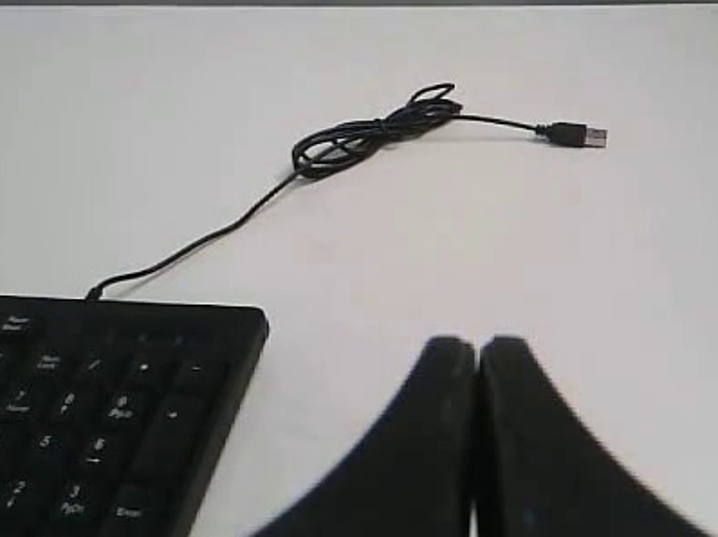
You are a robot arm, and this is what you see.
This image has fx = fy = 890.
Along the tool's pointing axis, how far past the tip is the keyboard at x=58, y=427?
approx. 15.2 centimetres
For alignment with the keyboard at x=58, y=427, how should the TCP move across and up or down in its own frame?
13.4 centimetres to the left, then 10.1 centimetres down
